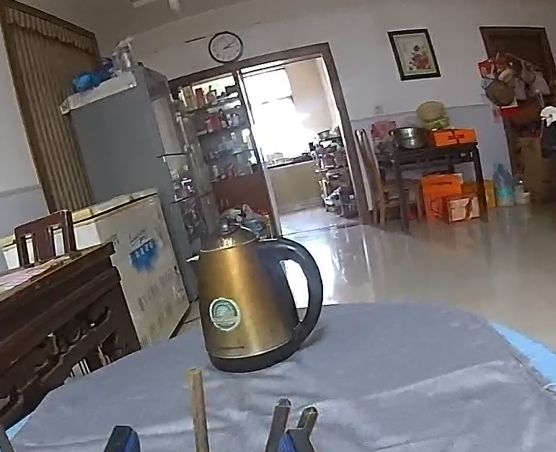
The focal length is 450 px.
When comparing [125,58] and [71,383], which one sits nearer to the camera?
[71,383]

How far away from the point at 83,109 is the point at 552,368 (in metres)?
3.297

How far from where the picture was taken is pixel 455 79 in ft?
15.063

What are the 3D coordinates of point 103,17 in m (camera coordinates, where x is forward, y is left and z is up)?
(3.826, 1.587, 2.158)

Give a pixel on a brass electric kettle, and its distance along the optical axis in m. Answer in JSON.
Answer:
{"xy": [254, 311], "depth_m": 0.660}

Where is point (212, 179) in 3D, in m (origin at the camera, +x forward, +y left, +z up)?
(4.827, 0.702, 0.521)

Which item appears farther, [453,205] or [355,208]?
[355,208]

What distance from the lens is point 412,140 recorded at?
13.072 ft

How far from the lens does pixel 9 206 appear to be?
2164 mm

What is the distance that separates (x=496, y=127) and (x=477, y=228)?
5.311 ft

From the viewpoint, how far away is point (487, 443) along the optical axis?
15.24 inches

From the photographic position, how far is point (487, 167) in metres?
4.646

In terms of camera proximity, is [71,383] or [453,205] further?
[453,205]

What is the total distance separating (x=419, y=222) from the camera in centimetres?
435.1

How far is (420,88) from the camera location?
464.4 cm

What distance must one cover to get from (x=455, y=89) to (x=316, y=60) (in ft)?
5.166

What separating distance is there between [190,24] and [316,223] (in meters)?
2.688

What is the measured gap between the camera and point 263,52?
470.6cm
